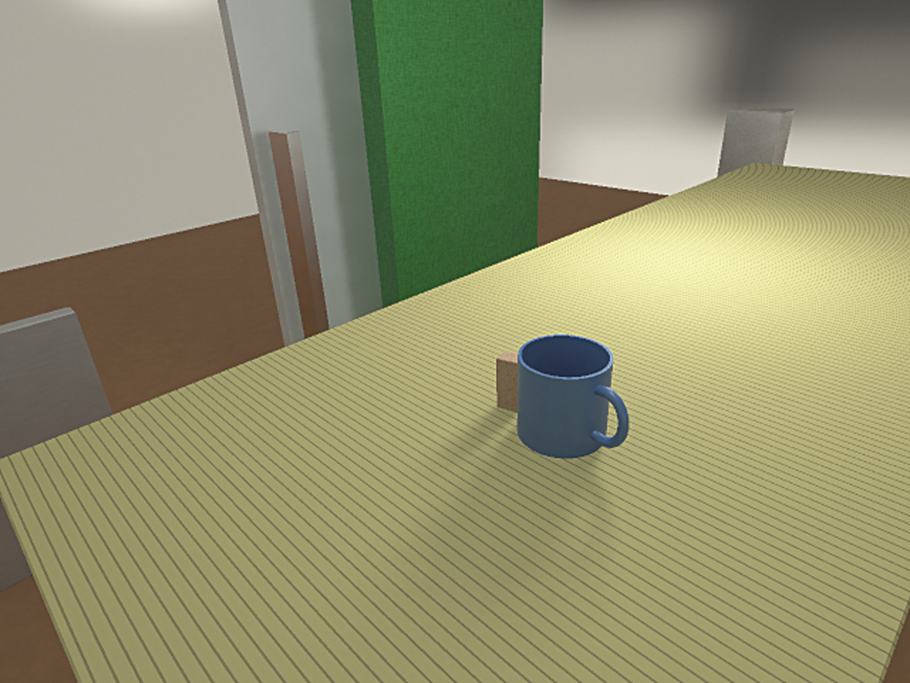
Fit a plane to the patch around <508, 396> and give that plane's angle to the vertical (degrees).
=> 0
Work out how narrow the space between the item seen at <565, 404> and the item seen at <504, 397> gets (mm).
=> 9
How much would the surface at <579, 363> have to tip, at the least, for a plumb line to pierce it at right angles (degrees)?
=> 90
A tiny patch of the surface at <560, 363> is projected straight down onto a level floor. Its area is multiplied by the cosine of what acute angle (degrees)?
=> 90
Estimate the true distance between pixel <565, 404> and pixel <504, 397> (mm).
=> 109
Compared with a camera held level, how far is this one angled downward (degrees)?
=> 27
